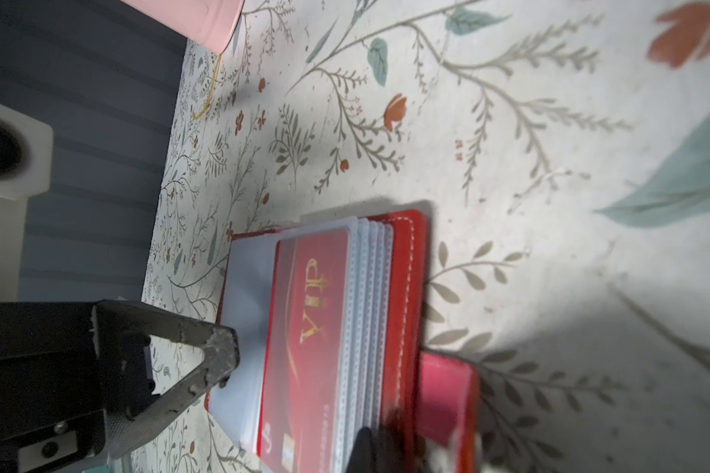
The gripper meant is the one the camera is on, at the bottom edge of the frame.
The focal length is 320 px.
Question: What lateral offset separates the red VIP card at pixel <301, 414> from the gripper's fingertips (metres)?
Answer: 0.026 left

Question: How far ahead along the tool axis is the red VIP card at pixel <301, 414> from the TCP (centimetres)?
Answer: 1.0

